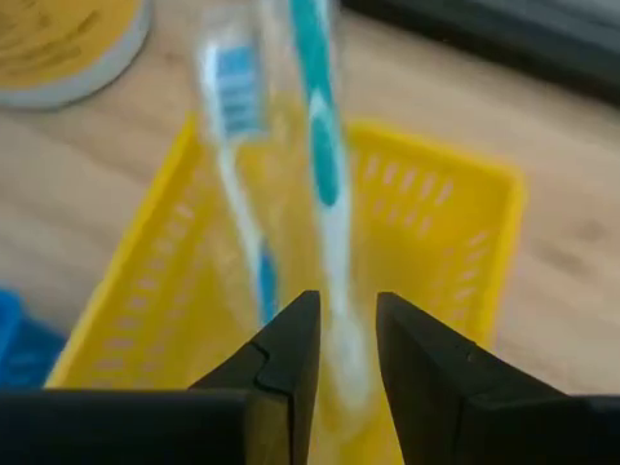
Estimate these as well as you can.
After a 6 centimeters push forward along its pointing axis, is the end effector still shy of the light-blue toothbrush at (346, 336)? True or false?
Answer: False.
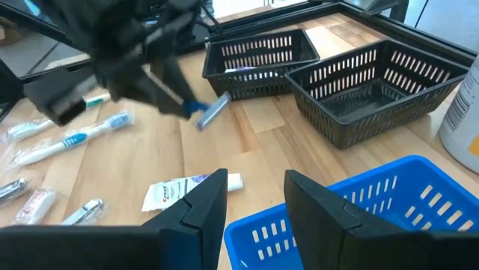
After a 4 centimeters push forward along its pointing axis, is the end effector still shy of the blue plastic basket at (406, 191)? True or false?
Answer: True.
